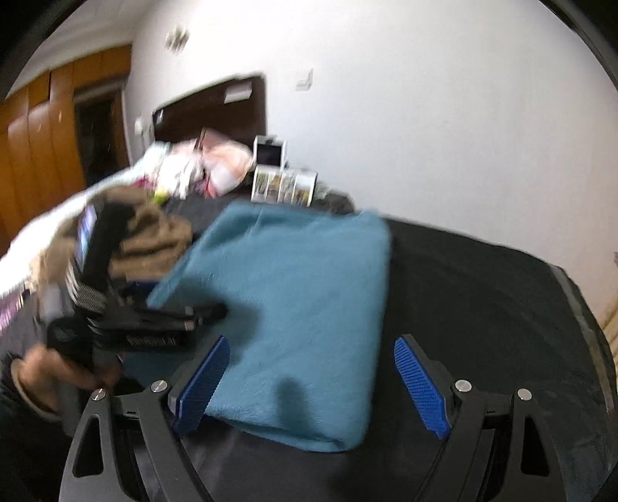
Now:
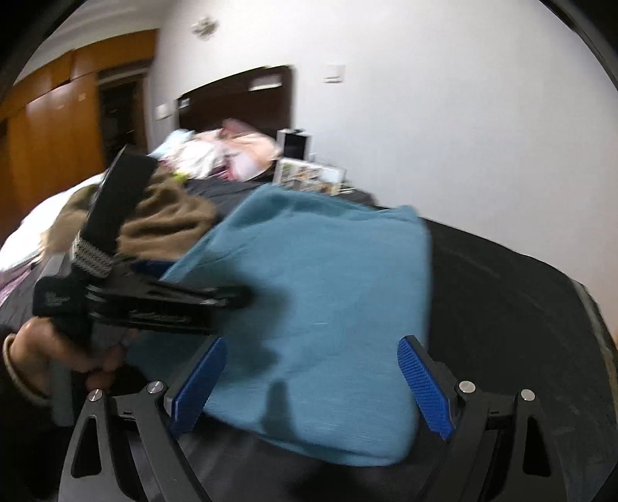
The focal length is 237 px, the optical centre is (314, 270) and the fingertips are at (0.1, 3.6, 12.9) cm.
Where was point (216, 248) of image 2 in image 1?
[192, 270]
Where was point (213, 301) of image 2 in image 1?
[191, 325]
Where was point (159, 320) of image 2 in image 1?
[149, 344]
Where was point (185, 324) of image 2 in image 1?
[171, 345]
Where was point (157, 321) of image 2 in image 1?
[147, 345]
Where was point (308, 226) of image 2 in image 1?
[274, 241]
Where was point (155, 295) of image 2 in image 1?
[145, 323]
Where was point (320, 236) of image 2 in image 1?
[285, 250]
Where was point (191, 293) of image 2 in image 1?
[174, 317]
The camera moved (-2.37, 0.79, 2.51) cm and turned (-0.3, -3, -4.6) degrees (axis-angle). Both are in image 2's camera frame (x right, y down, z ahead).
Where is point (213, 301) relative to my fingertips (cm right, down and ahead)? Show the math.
Match in image 1: (191, 325)
Lens distortion: too large to triangulate
Depth: about 13.9 cm
Right of the camera: about -6.4 cm
Down from the camera: about 1.9 cm
From the fingertips = (right, down, depth) - fingertips = (-6.4, 1.9, 13.9) - (0.1, 3.6, 12.9) = (-6.5, -1.7, 1.0) cm
Would closing now pinch that exact spot? no
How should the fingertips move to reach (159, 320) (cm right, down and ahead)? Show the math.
Match in image 1: (149, 344)
Lens distortion: too large to triangulate
Depth: about 11.2 cm
Right of the camera: about -8.8 cm
Down from the camera: about 2.9 cm
From the fingertips = (right, down, depth) - fingertips = (-8.8, 2.9, 11.2) - (0.1, 3.6, 12.9) = (-8.9, -0.7, -1.7) cm
Would closing now pinch that exact spot? no
